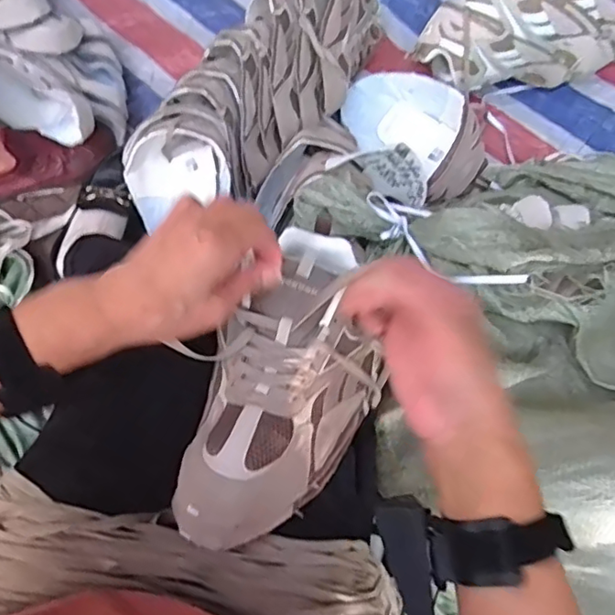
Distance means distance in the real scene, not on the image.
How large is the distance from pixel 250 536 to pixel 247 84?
0.608 m

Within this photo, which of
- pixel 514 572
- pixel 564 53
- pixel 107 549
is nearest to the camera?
pixel 514 572

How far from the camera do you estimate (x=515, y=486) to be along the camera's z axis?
0.328 meters

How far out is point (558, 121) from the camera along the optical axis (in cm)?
92.9

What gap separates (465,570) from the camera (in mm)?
333

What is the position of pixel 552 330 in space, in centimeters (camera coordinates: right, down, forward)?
(28.6, 2.7, 67.5)

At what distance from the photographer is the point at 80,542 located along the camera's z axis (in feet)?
1.337

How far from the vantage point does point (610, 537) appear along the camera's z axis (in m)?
0.529

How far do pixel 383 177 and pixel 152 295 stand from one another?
54.1 centimetres

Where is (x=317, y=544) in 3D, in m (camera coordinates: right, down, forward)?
(0.007, 0.180, 0.436)

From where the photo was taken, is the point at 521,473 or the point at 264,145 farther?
the point at 264,145

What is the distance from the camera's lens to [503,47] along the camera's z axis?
823 mm

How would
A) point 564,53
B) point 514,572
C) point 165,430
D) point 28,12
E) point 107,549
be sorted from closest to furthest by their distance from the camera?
point 514,572 < point 107,549 < point 165,430 < point 28,12 < point 564,53

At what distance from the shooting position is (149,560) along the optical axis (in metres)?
0.415

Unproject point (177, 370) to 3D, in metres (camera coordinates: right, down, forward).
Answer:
(-0.118, 0.056, 0.512)

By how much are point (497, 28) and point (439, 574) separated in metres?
0.747

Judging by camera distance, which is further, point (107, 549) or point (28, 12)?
point (28, 12)

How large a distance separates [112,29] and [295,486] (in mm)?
842

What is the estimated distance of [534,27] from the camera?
820 mm

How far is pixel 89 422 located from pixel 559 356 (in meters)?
0.476

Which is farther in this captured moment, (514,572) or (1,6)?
(1,6)

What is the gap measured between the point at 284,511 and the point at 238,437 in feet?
0.212

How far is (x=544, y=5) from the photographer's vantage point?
0.812 metres
